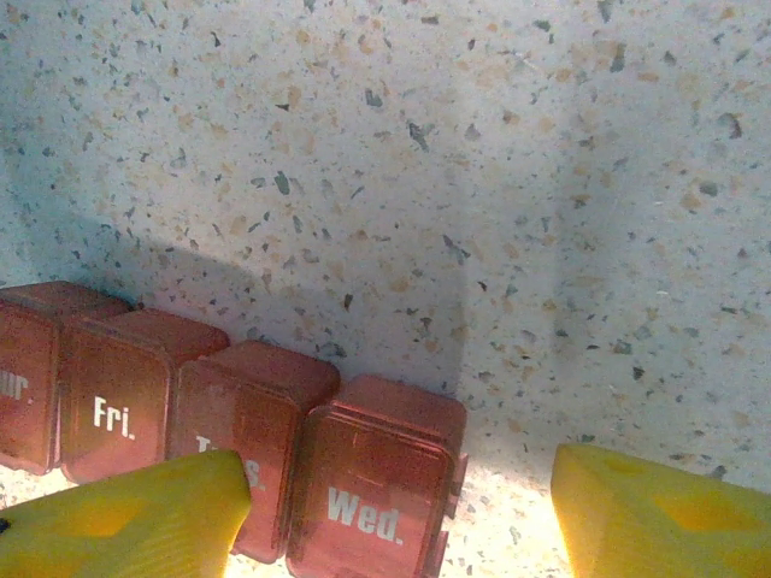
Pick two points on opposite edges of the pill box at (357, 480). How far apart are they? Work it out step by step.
Real size ≈ 3.0 cm
Edges: (296, 470), (458, 497)
Apparent size = √((458 − 296)² + (497 − 470)²) = 164 px
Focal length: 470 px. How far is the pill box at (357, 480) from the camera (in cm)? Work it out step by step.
Depth = focal length × real size / apparent size = 470 × 3.0 / 164 = 8.6 cm
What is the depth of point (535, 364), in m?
0.095
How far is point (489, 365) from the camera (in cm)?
9.7
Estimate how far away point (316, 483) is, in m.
0.088
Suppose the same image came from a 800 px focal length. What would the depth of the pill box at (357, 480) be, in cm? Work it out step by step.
Depth = focal length × real size / apparent size = 800 × 3.0 / 164 = 14.6 cm
